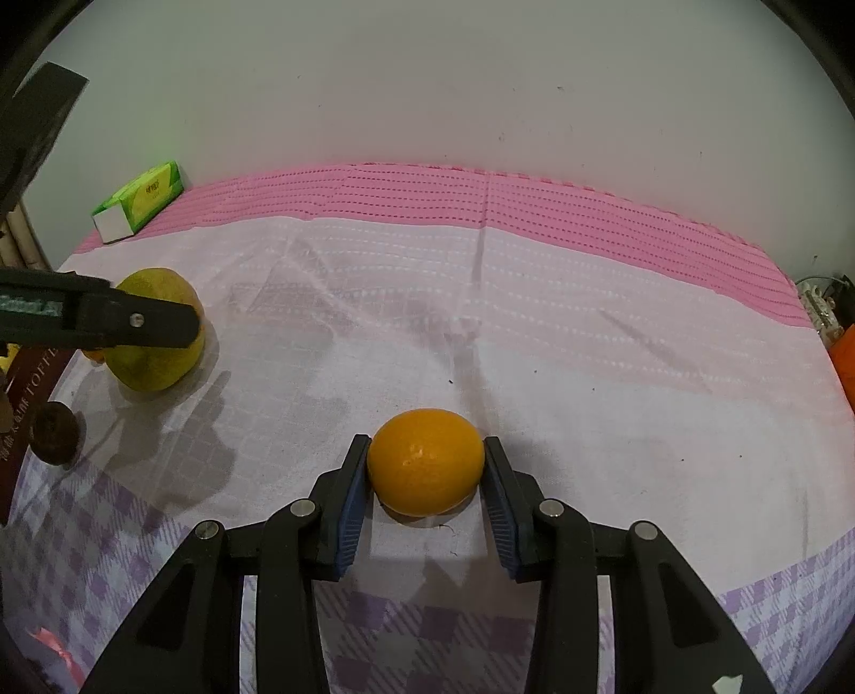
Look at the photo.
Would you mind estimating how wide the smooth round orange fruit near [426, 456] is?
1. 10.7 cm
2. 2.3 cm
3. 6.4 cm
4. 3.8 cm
4. 3.8 cm
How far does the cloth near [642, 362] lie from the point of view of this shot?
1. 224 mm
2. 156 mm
2. 156 mm
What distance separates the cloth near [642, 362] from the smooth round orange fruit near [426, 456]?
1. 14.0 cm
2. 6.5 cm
1. 14.0 cm
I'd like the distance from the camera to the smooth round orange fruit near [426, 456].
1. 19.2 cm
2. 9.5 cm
2. 9.5 cm
